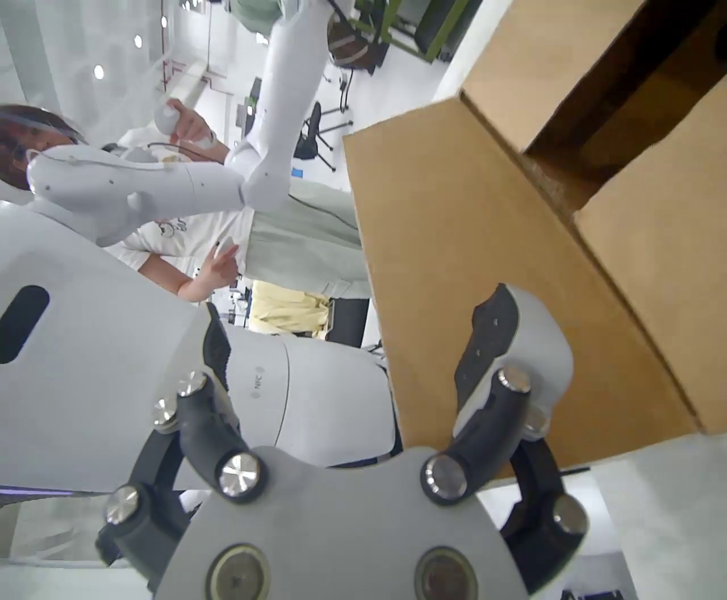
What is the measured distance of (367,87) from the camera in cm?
263.1

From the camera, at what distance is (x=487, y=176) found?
0.187 meters

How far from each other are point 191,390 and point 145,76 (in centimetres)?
644.9

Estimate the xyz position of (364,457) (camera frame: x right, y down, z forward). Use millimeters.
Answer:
(14, 238, 381)

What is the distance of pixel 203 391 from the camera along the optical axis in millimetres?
76

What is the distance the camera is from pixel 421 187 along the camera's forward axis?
7.78 inches

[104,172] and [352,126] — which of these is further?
[352,126]

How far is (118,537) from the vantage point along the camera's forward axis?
0.170ft

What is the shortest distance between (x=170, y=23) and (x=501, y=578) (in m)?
6.595

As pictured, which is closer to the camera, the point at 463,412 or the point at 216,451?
the point at 216,451

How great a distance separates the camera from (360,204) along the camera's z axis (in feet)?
0.675

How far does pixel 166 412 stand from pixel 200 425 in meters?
0.018

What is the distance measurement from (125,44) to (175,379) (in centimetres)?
620.5

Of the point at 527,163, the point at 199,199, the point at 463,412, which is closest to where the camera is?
the point at 463,412

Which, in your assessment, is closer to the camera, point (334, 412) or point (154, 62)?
point (334, 412)

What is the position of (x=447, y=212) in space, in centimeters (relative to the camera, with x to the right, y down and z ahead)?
(6.2, -5.2, 18.0)

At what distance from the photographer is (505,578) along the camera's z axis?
4.2 centimetres

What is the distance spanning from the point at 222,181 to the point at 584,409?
1.856 ft

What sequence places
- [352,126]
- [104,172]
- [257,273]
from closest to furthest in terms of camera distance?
[104,172] < [257,273] < [352,126]

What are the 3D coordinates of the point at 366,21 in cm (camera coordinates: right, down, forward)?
(6.5, -145.1, 136.8)

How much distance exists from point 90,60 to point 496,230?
5717 millimetres

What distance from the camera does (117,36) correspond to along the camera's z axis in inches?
136.81

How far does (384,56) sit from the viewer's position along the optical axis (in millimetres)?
2310
